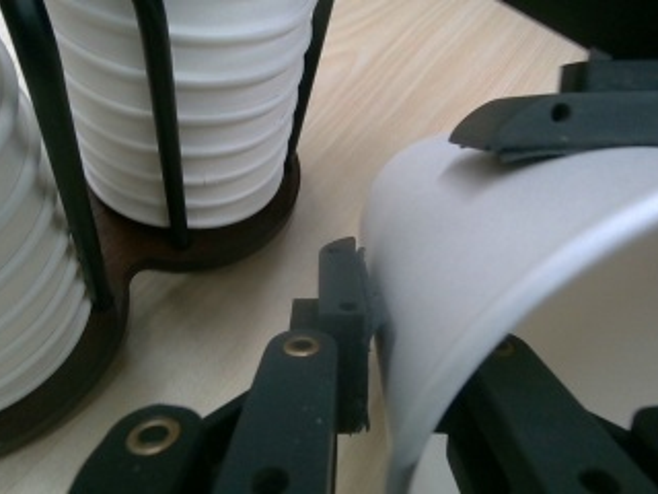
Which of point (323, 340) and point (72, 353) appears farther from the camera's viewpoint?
point (72, 353)

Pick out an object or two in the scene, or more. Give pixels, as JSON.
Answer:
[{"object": "black wire holder", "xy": [190, 241]}]

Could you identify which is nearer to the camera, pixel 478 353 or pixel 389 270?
pixel 478 353

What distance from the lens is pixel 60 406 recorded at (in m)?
0.144

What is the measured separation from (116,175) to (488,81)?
0.268 metres

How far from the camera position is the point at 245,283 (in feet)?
0.634

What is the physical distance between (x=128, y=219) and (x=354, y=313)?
0.135 m

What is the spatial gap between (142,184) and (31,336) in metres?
0.060

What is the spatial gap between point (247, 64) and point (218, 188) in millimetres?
51

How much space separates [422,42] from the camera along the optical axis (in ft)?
1.079

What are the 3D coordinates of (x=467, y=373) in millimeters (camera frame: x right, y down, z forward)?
(20, 18, 64)

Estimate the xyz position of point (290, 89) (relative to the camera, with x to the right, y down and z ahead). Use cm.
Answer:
(-1.3, -5.5, 15.5)

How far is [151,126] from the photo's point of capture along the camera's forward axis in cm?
13.5

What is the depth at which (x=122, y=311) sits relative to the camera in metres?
0.167

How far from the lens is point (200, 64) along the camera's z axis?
12.2 cm

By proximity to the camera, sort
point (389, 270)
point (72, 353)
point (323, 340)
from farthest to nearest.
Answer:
point (72, 353)
point (389, 270)
point (323, 340)

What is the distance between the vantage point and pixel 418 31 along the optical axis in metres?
0.336

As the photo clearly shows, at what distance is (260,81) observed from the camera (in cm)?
13.6
